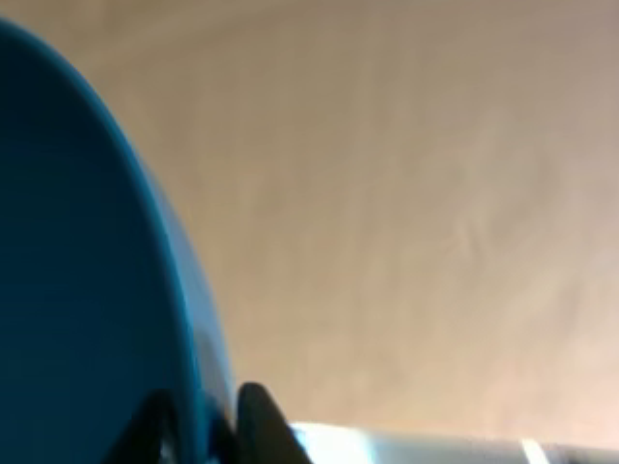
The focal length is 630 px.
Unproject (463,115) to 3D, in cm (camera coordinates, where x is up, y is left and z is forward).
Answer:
(7.7, -9.8, 43.5)

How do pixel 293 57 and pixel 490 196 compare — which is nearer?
pixel 293 57

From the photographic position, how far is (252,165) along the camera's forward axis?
0.441 meters

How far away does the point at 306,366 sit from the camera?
53.1 centimetres

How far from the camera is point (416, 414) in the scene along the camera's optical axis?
1.847 ft

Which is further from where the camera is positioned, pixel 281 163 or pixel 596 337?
pixel 596 337

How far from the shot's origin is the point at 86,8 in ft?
1.238

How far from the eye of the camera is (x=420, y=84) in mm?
422

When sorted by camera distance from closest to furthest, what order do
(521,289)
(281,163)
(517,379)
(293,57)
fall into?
(293,57)
(281,163)
(521,289)
(517,379)

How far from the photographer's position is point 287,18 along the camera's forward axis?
395mm

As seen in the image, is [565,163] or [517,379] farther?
[517,379]

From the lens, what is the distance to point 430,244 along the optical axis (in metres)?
0.481

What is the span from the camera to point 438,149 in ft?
1.463

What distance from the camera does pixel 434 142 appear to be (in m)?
0.443

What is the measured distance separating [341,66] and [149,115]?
0.131 m

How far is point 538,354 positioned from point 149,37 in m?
0.383

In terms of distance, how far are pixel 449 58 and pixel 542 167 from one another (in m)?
0.102

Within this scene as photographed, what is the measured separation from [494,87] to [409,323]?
190 mm

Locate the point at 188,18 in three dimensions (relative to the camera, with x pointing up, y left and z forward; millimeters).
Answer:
(136, 77, 388)

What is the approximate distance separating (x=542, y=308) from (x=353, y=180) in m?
0.181

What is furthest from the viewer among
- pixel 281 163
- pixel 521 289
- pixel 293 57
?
pixel 521 289

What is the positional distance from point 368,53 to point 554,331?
26.5cm

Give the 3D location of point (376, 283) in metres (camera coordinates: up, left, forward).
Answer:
(-0.038, -0.048, 0.495)
